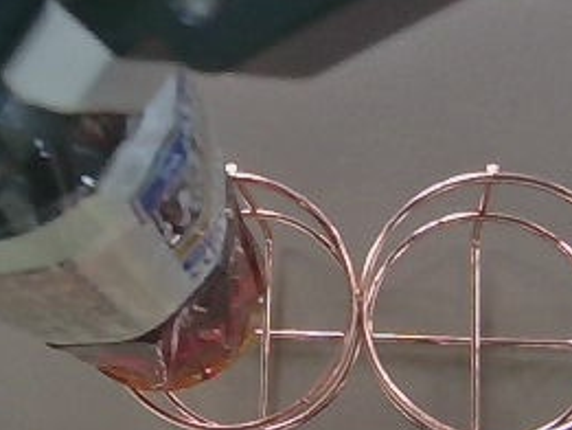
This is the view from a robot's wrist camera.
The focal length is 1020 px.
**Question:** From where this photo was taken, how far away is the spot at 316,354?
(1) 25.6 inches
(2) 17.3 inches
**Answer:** (2)

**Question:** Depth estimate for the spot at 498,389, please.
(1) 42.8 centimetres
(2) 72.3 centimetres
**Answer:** (1)

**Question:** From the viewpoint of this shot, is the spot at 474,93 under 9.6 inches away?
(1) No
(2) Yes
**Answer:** (1)

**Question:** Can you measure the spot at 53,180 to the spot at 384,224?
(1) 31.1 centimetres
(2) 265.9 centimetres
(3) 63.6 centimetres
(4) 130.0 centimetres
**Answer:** (1)

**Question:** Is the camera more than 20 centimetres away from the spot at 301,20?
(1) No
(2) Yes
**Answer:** (1)

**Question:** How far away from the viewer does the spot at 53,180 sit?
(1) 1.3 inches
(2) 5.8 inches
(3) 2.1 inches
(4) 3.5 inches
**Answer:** (2)

